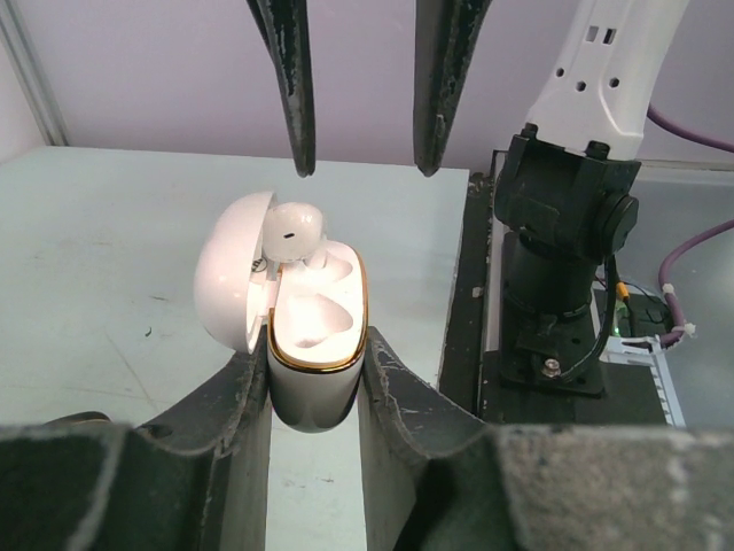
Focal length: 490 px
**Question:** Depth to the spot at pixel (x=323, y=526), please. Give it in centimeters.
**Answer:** 28.9 centimeters

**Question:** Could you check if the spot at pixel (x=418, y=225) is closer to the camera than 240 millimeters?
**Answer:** no

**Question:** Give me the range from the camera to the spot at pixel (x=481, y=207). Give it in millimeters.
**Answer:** 601 millimeters

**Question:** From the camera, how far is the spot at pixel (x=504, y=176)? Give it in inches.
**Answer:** 14.1 inches

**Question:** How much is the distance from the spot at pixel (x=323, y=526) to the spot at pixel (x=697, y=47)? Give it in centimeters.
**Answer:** 62.9 centimeters

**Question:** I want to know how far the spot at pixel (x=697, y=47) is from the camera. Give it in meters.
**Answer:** 0.573 meters

